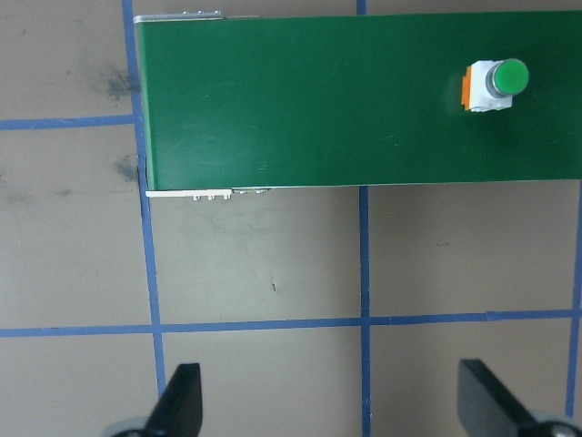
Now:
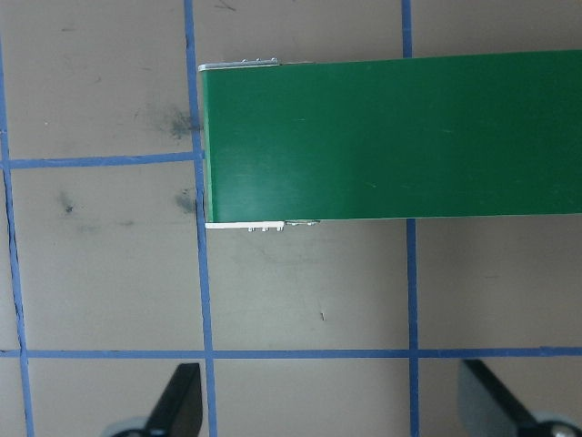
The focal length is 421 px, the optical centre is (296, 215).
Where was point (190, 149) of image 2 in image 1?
[130, 112]
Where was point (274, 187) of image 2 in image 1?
[219, 152]
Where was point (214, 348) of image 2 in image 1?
[162, 322]
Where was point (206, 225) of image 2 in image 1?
[148, 193]
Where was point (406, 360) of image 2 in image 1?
[358, 328]
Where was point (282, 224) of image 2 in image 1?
[229, 192]
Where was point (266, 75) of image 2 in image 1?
[209, 29]
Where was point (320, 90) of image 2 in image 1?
[268, 48]
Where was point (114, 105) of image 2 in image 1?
[42, 61]
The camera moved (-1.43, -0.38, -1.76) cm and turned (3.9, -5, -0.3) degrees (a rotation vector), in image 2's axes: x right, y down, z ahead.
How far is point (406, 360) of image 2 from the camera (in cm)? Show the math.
Same point in image 1: (358, 328)
Lens distortion: small
Without the rotation = (358, 328) rotated by (-3.9, 5, 0.3) degrees = (397, 362)
Disparity in x = 397 - 406 = -9 px, too small to triangulate
Depth ≈ 48.1 cm
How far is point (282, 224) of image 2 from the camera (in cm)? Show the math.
Same point in image 1: (229, 192)
Lens distortion: small
Without the rotation = (229, 192) rotated by (-3.9, 5, 0.3) degrees = (266, 221)
Disparity in x = 266 - 282 = -16 px
Pixels from centre = 266 - 296 = -30 px
Depth = (focal length × move right - pixels from centre × move ahead) / disparity = (421 × (-1.43) - (-30) × (-1.76)) / (-16) = (-602.03 - 52.8) / (-16) = -654.83 / (-16) = 40.9 cm
